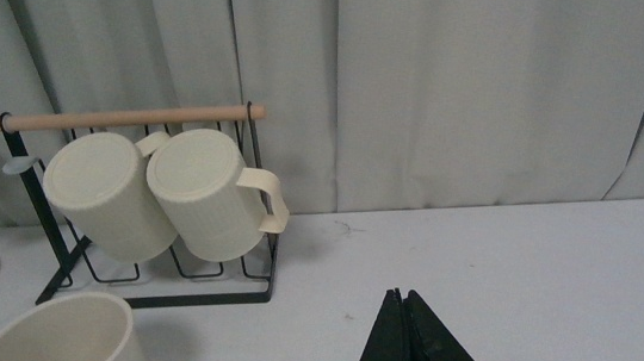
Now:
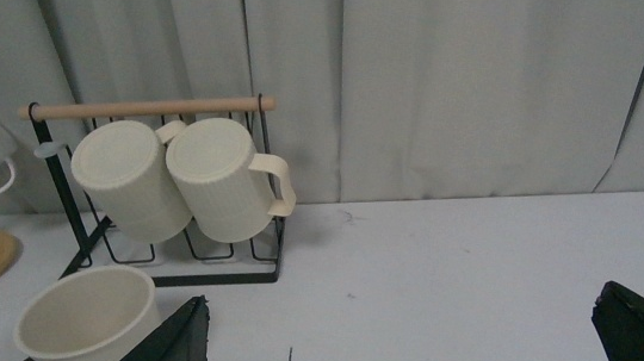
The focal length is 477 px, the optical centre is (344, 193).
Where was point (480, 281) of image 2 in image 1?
[486, 299]
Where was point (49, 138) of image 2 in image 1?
[23, 151]
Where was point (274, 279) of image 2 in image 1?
[267, 298]
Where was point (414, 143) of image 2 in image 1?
[415, 150]
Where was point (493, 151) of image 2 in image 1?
[498, 158]
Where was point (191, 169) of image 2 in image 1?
[174, 186]
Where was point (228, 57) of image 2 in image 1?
[215, 62]
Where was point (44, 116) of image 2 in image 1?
[17, 127]
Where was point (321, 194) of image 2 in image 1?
[316, 204]
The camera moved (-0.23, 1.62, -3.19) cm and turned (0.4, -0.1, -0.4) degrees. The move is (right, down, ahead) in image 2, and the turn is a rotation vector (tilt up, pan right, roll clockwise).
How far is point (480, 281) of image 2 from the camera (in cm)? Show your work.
Match in image 1: (486, 299)
Lens distortion: small
Corrected for the turn = (486, 299) rotated by (-0.4, 0.1, 0.4) degrees = (486, 304)
Disparity in y = 304 - 281 = 23 px
Pixels from centre = 304 - 193 = 111 px
Depth = (focal length · move down - pixels from centre · move ahead) / disparity = (477 · 1.62 - 111 · (-3.19)) / 23 = (772.74 - (-354.09)) / 23 = 1126.83 / 23 = 49.0 cm
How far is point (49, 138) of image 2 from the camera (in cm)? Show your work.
Match in image 1: (23, 151)
Lens distortion: small
Corrected for the turn = (23, 151) rotated by (-0.4, 0.1, 0.4) degrees = (25, 152)
Disparity in x = 25 - 49 = -24 px
Pixels from centre = 25 - 344 = -319 px
Depth = (focal length · move right - pixels from centre · move ahead) / disparity = (477 · (-0.23) - (-319) · (-3.19)) / (-24) = (-109.71 - 1017.61) / (-24) = -1127.32 / (-24) = 47.0 cm
